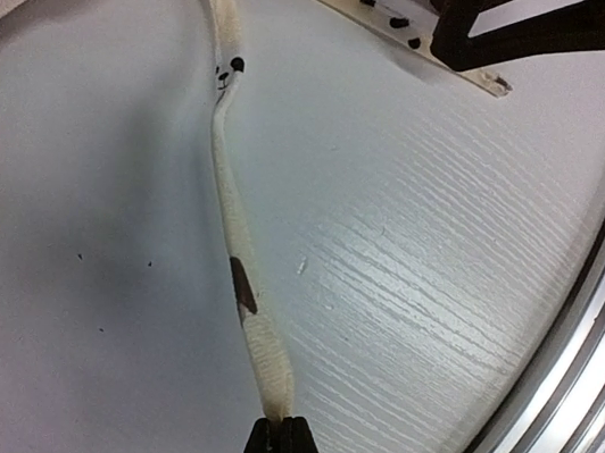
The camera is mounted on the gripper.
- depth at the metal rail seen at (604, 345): 136 mm
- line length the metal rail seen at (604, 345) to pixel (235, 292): 167 mm
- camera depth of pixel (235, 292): 142 mm
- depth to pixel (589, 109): 152 mm
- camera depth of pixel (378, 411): 142 mm
